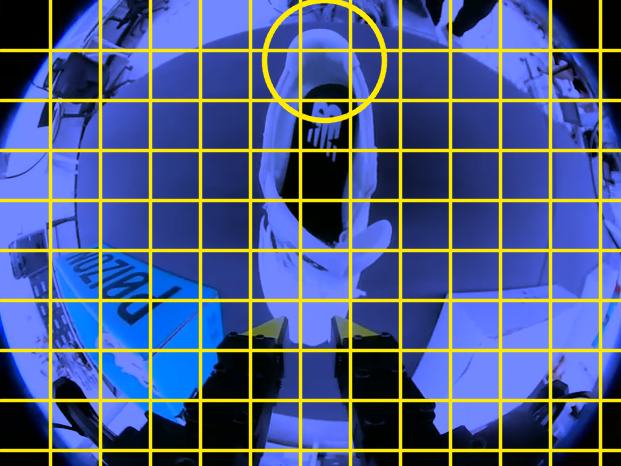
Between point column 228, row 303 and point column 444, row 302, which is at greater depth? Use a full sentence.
Between point column 228, row 303 and point column 444, row 302, the one lying at greater depth is point column 228, row 303.
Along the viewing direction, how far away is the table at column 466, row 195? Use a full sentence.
Looking through the camera, the table at column 466, row 195 is about 197 millimetres away.
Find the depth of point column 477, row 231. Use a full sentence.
The range from the camera to point column 477, row 231 is 203 millimetres.
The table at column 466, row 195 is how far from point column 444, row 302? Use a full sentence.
A straight line from point column 444, row 302 to the table at column 466, row 195 would be 142 millimetres long.
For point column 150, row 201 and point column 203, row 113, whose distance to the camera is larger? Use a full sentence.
Looking at point column 150, row 201 and point column 203, row 113, the one further back is point column 150, row 201.
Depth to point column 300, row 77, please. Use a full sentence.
The range from the camera to point column 300, row 77 is 128 millimetres.
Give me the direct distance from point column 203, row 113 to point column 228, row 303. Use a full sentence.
Measured point to point, point column 203, row 113 and point column 228, row 303 are 272 millimetres apart.
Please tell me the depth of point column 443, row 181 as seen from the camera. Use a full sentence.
The camera is separated from point column 443, row 181 by 199 millimetres.
